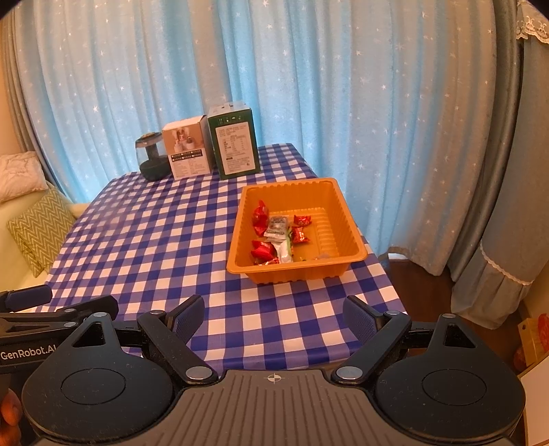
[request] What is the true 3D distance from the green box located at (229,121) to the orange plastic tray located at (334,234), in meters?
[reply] 0.431 m
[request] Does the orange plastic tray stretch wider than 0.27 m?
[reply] no
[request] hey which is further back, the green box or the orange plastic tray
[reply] the green box
